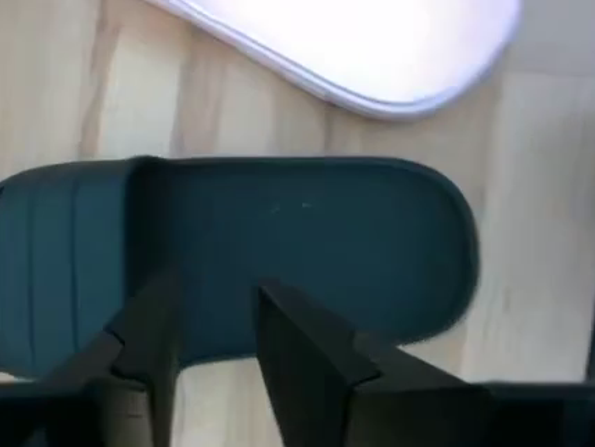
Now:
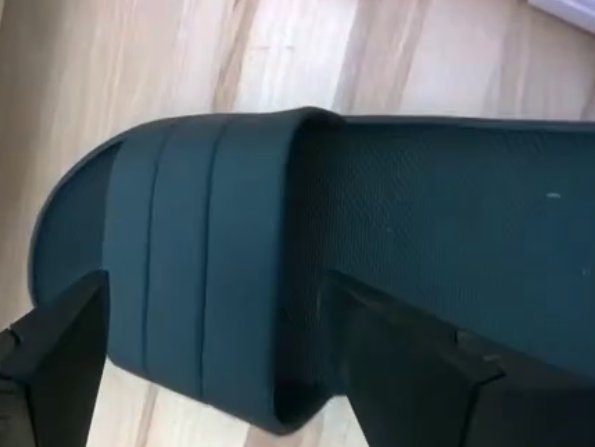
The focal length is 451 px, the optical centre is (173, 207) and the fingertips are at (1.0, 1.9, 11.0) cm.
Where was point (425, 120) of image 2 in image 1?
[221, 160]
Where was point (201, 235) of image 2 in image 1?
[72, 255]
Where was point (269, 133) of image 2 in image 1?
[116, 175]
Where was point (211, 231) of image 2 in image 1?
[79, 251]
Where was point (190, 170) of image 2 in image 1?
[60, 206]
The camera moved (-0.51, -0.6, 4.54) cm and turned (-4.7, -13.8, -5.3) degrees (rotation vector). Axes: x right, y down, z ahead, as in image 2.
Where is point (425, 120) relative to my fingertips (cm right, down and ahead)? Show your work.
Match in image 1: (221, 160)
Lens distortion: small
Corrected for the turn = (221, 160) rotated by (4.7, 13.8, 5.3) degrees = (344, 128)
Disparity in x = 344 - 425 = -81 px
Pixels from centre = 344 - 173 = 171 px
Depth = (focal length * move right - pixels from centre * move ahead) / disparity = (451 * (-0.51) - 171 * 4.54) / (-81) = (-230.01 - 776.34) / (-81) = -1006.35 / (-81) = 12.4 cm
Right of the camera = (x - centre x) * depth / focal length = (425 - 173) * 12.4 / 451 = 6.9 cm
Down from the camera = (y - centre y) * depth / focal length = (120 - 207) * 12.4 / 451 = -2.4 cm
Offset = (right, down, depth) - fingertips = (6.9, -2.4, 12.4) - (1.0, 1.9, 11.0) = (5.9, -4.3, 1.4) cm
Between the fingers? no
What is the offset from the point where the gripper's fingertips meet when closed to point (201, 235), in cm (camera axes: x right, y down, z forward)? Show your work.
Match in image 1: (72, 255)
Lens distortion: small
Corrected for the turn = (72, 255) rotated by (4.7, 13.8, 5.3) degrees = (180, 213)
Disparity in y = 213 - 235 = -22 px
Pixels from centre = 213 - 207 = 6 px
Depth = (focal length * move down - pixels from centre * move ahead) / disparity = (451 * (-0.6) - 6 * 4.54) / (-22) = (-270.6 - 27.24) / (-22) = -297.84 / (-22) = 13.5 cm
Right of the camera = (x - centre x) * depth / focal length = (201 - 173) * 13.5 / 451 = 0.8 cm
Down from the camera = (y - centre y) * depth / focal length = (235 - 207) * 13.5 / 451 = 0.8 cm
Offset = (right, down, depth) - fingertips = (0.8, 0.8, 13.5) - (1.0, 1.9, 11.0) = (-0.2, -1.1, 2.5) cm
Between the fingers? no
